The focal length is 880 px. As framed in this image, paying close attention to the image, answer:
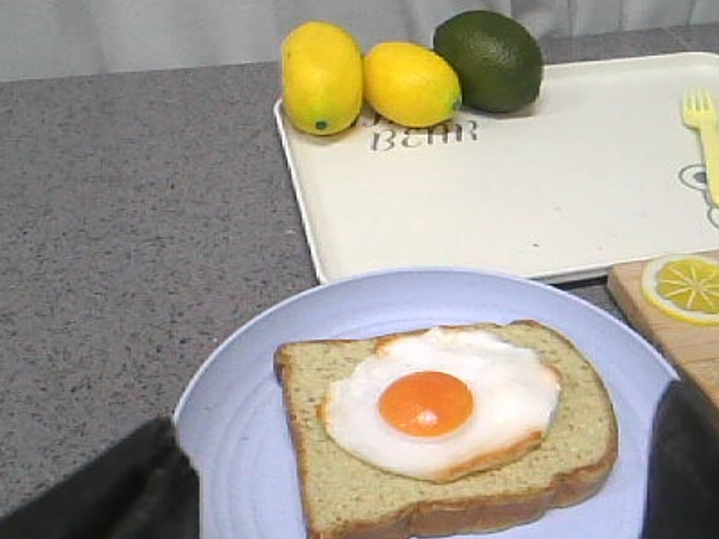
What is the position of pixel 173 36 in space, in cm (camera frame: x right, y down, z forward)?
(-14.6, -18.4, 72.3)

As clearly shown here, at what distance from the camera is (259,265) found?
1.689 ft

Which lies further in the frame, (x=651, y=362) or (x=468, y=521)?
(x=651, y=362)

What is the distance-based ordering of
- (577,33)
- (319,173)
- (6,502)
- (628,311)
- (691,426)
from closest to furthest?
1. (691,426)
2. (6,502)
3. (628,311)
4. (319,173)
5. (577,33)

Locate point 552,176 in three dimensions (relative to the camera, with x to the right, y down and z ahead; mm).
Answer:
(129, -62, 581)

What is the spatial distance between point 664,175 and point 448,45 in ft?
0.59

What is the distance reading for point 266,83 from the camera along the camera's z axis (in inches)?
28.03

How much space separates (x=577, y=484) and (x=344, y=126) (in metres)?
0.34

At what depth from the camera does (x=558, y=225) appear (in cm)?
53.4

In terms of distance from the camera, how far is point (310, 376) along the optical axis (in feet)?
1.32

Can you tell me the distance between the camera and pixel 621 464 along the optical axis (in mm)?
377

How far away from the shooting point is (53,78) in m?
0.72

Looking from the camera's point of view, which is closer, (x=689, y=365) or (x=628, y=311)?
(x=689, y=365)

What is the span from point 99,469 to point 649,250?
1.514 feet

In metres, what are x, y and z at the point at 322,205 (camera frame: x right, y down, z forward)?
(-0.023, -0.040, 0.562)

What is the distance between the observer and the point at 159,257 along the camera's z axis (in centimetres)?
52.3

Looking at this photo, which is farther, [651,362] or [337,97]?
[337,97]

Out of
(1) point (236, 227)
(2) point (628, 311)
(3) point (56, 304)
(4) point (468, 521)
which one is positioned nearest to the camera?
(4) point (468, 521)

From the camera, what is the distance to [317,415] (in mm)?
381

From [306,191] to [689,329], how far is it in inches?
10.12

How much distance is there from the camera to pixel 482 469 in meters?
0.35

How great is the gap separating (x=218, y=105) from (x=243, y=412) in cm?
34.0

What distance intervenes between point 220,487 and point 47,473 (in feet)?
0.27
